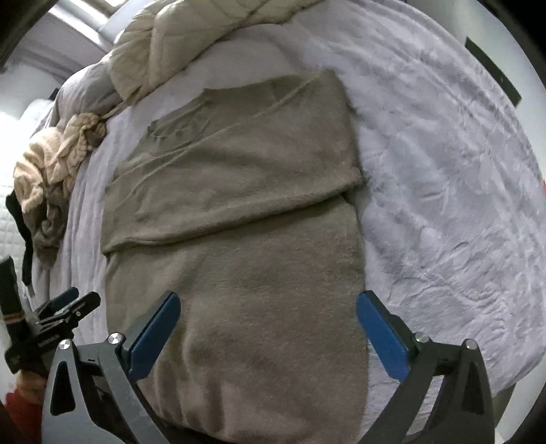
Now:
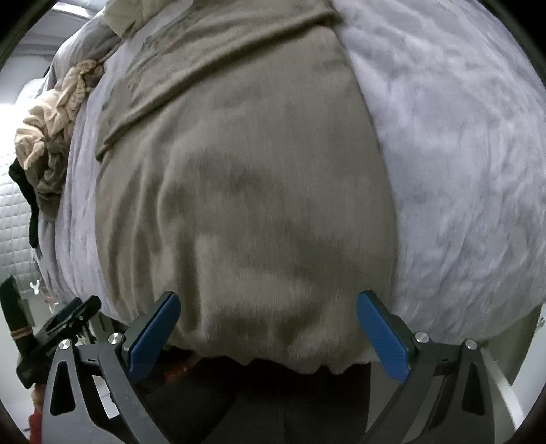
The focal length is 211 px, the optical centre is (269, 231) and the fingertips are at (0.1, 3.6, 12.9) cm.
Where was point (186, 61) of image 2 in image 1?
[198, 197]
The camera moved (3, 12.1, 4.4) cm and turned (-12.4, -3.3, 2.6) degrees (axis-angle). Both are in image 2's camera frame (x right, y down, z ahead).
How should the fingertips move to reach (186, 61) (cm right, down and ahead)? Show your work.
In image 1: (198, 197)
Lens distortion: too large to triangulate
Estimated depth ≈ 17.3 cm
Right of the camera ≈ -9.8 cm
Down from the camera ≈ -20.2 cm
From the fingertips = (right, down, depth) − fingertips = (-9.8, -20.2, 17.3) − (0.1, 3.6, 12.9) = (-9.9, -23.8, 4.4) cm
Is that point where the fingertips would close? no
